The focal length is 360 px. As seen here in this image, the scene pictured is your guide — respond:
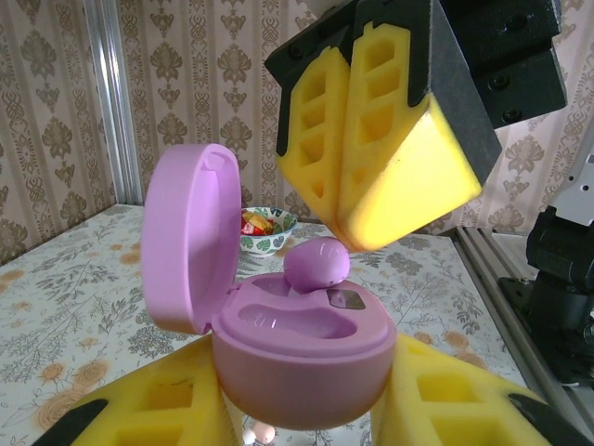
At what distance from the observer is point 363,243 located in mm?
95

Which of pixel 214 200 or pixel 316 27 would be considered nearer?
pixel 214 200

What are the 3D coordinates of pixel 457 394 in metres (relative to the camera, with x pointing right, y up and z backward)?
(0.030, -0.032, -0.068)

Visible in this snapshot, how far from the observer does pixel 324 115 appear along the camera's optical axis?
4.44 inches

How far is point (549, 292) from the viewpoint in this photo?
42.8 centimetres

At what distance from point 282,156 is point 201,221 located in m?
0.04

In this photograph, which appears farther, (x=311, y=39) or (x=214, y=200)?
(x=311, y=39)

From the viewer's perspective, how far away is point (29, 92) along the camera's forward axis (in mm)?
574

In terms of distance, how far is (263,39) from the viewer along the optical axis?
67.2 cm

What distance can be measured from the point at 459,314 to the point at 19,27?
0.77 meters

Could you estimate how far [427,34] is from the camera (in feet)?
0.30

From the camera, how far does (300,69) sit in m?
0.13

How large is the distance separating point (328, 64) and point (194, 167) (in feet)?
0.24

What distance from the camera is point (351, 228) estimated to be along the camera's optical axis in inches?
3.63

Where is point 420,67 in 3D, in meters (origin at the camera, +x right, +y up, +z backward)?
(0.030, 0.039, -0.089)

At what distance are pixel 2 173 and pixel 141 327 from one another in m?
0.35

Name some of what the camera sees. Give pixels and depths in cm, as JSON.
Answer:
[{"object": "pink charging case", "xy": [307, 344], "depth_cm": 6.2}, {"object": "pink earbud", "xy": [316, 262], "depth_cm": 9.4}, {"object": "lid", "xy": [186, 242], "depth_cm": 5.9}]

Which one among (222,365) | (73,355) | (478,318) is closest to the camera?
(222,365)
